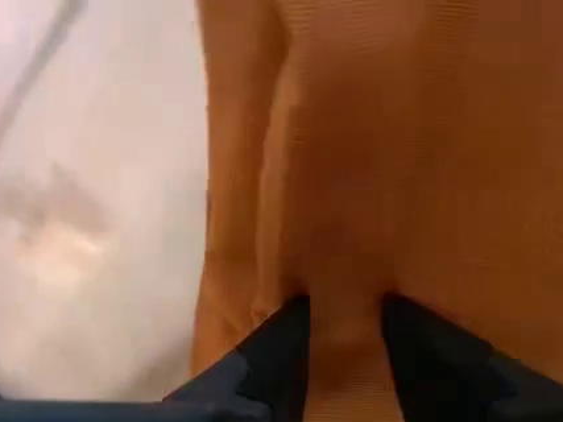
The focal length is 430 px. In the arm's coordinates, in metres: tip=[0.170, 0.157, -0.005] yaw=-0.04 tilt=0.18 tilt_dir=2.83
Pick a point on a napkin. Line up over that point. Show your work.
Napkin: pixel (344, 323)
Where the gripper would land: (352, 315)
Offset right in the image ≈ -0.002 m
Offset up in the image ≈ -0.002 m
Image right, in the arm's axes = (cos(yaw), sin(yaw)) = (cos(-0.04), sin(-0.04)) = (0.999, -0.040)
Image up, in the arm's axes = (-sin(yaw), cos(yaw)) = (0.040, 0.999)
Move = offset right × image right + offset up × image up = -0.002 × (0.999, -0.040) + (-0.002) × (0.040, 0.999) = (-0.002, -0.002) m
Target = tip + move = (0.170, 0.157) + (-0.002, -0.002) = (0.168, 0.155) m
Distance to move = √((-0.002)² + (-0.002)²) = 0.003 m
Lined up already (within 0.02 m)? 0.003 < 0.02, so yes
